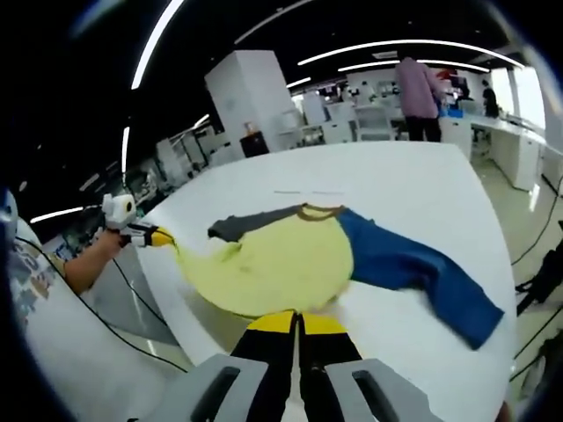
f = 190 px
### How far apart are the point at (148, 170) and the point at (264, 94) in real space, point to point?
a. 4231 millimetres b. 2858 millimetres
a

### what depth is the point at (234, 201) at
a. 762 millimetres b. 366 millimetres
a

### 200 millimetres: is the point at (344, 220) farther than that from the camera?
a. No b. Yes
b

### How much further from the camera does the point at (154, 197) appear to be than the point at (264, 94)?
a. 4119 millimetres b. 1687 millimetres c. 6436 millimetres d. 2636 millimetres
b

### Which is at less depth: the point at (148, 170) or the point at (317, 222)?
a. the point at (148, 170) b. the point at (317, 222)
b

### Tell me the distance from the camera to the point at (433, 153).
a. 586 millimetres b. 308 millimetres
a

